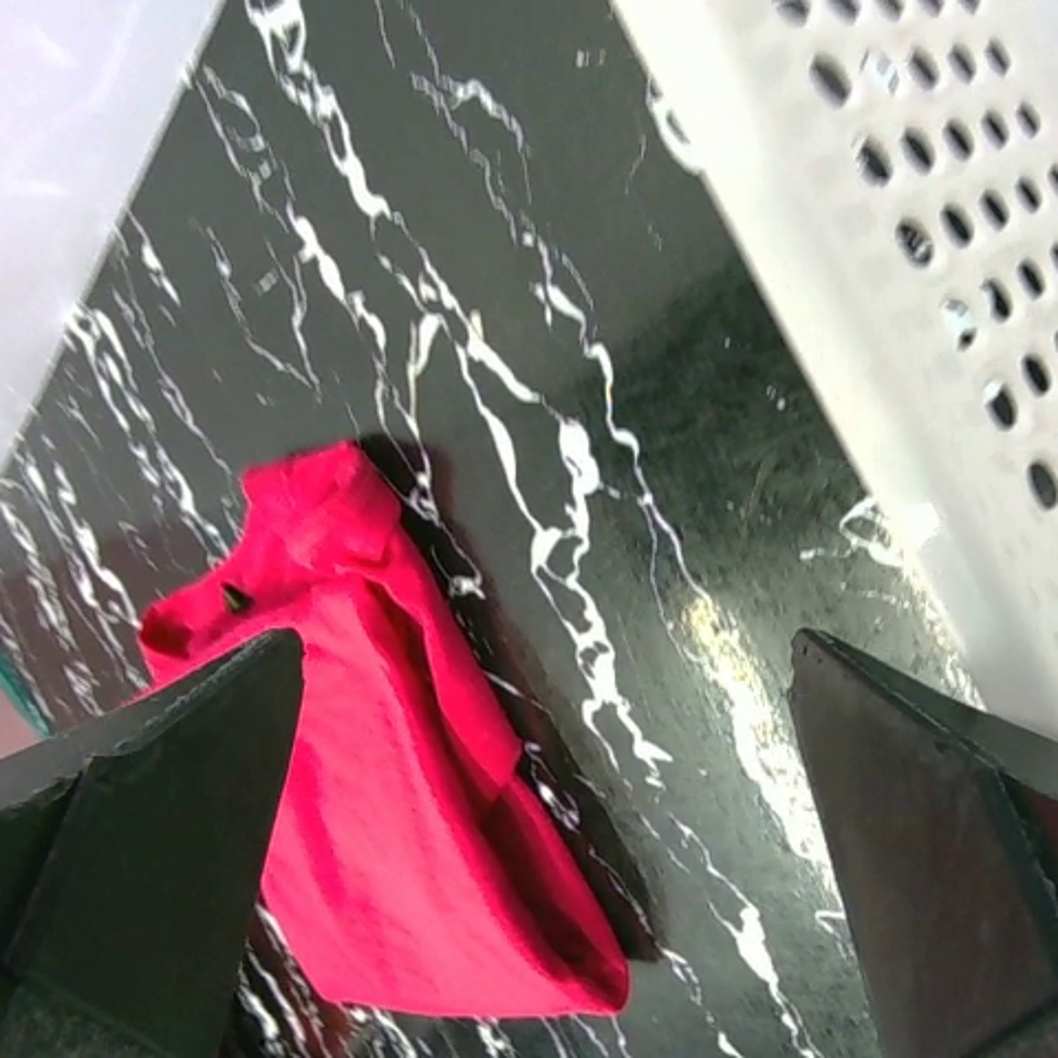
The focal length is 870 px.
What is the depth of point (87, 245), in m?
0.369
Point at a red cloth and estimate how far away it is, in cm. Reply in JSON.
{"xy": [426, 891], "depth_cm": 30.9}
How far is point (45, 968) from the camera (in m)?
0.075
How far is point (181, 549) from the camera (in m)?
0.429
